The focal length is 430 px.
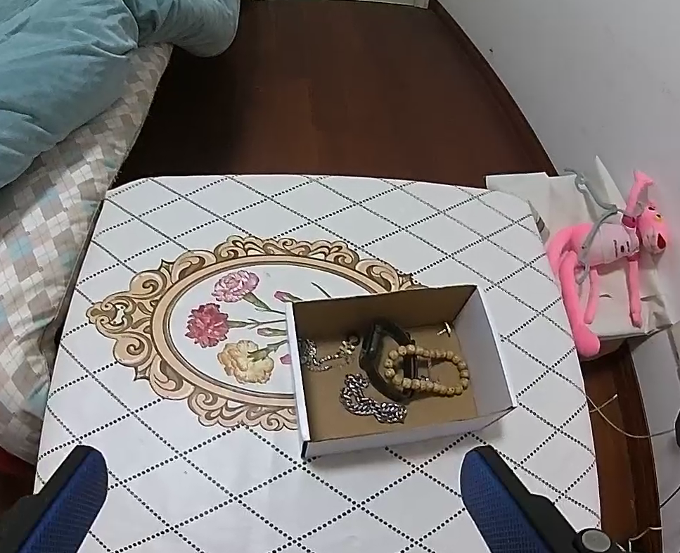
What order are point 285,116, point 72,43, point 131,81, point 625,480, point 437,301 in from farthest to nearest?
point 285,116 > point 625,480 > point 131,81 > point 72,43 > point 437,301

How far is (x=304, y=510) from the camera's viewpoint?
324 millimetres

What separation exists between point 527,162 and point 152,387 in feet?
4.421

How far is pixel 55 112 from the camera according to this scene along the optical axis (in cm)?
43.4

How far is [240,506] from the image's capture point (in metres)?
0.319

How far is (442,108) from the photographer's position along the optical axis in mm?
1425

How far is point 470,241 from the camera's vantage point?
0.508m

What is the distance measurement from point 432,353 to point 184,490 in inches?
10.16

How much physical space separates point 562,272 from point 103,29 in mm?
920

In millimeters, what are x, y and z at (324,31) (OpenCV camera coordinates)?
(-34, -1093, 1698)

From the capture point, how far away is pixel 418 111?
139.3 cm

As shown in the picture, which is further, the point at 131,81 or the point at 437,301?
the point at 131,81

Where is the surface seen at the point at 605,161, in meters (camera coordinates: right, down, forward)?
(0.697, -0.312, 0.944)

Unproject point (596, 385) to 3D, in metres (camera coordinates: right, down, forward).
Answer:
(0.636, 0.243, 0.895)

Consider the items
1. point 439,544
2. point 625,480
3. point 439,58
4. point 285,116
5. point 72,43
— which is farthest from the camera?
point 439,58

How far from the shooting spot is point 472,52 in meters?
1.658

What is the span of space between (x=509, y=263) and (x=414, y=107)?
1070mm

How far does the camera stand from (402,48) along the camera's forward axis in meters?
1.669

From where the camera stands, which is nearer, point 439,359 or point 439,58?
point 439,359

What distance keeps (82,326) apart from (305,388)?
9.57 inches

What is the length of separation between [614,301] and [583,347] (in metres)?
0.223

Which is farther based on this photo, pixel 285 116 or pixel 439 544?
pixel 285 116

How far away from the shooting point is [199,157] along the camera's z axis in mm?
1156
